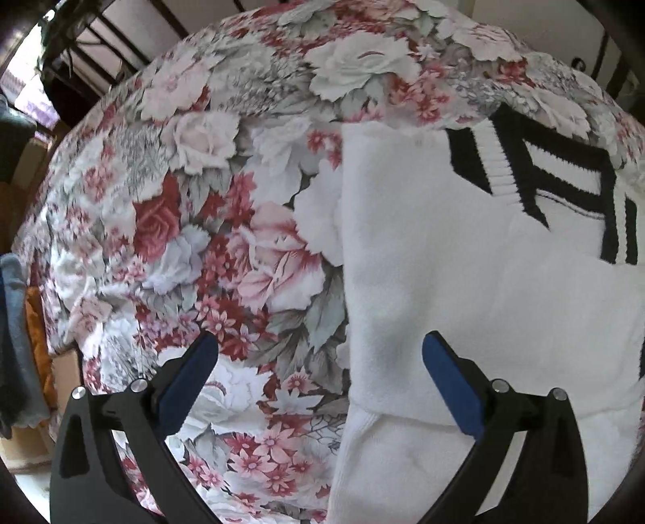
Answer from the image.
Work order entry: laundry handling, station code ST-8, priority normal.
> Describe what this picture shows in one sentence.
A white garment with black-and-white striped trim lies on a floral bedspread, with the black jaws of two grippers in the foreground.
> Depth of the spot at [348, 64] from the viewer, in millimeters? Number only.
156
> I'd like to know which is nearer the camera: the white sweater seen at [464, 282] or the spot at [240, 319].
white sweater seen at [464, 282]
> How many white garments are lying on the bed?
There is one white garment on the bed.
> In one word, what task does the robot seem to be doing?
Folding
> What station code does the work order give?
Station code ST-8
> Under 300 mm from the camera, the floral bed seen at [194, 226]?
yep
